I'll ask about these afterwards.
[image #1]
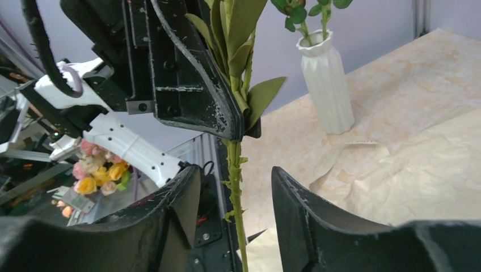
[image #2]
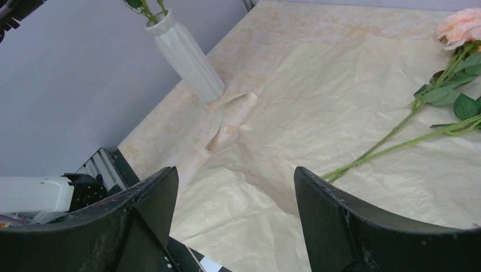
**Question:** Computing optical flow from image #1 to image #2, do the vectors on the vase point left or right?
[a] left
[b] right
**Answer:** [a]

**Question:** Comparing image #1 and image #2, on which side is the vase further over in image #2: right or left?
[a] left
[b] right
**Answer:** [a]

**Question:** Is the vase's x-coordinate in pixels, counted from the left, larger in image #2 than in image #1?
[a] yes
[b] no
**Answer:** [b]

